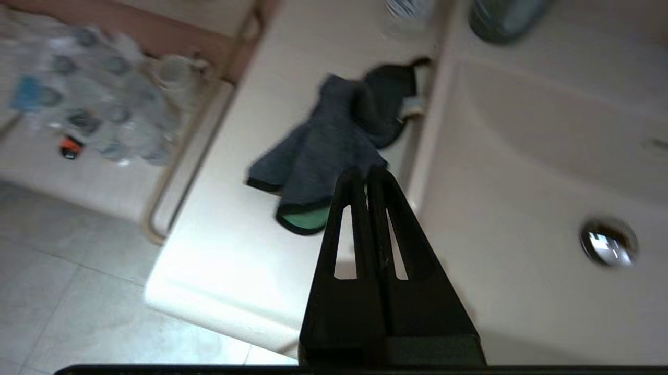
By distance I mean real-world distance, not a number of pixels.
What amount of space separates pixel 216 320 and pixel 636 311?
1.537 ft

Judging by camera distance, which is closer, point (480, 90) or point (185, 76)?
point (480, 90)

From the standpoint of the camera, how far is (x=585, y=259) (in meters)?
0.404

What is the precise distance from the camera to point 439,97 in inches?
15.08

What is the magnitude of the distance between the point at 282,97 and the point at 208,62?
0.494m

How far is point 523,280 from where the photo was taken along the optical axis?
0.388 m

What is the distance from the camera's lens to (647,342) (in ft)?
1.230

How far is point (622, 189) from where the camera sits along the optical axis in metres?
0.434

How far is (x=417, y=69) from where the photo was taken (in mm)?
436

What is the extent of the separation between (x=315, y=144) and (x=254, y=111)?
0.396 ft

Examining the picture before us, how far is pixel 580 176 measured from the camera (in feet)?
1.438

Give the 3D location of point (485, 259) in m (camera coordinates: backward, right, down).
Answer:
(-0.393, 0.174, 0.079)

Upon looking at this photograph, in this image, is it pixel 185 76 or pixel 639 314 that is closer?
pixel 639 314

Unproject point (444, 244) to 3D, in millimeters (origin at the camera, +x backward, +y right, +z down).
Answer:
(-392, 126, 61)

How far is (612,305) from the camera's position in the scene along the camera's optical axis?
38.6 centimetres

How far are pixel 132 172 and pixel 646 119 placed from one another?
956 mm

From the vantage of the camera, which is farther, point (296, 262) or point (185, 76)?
point (185, 76)

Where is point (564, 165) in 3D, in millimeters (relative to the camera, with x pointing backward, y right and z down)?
(-440, 300, -34)

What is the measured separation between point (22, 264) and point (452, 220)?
4.234ft

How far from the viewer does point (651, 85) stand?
40.8 cm

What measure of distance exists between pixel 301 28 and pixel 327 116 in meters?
0.200
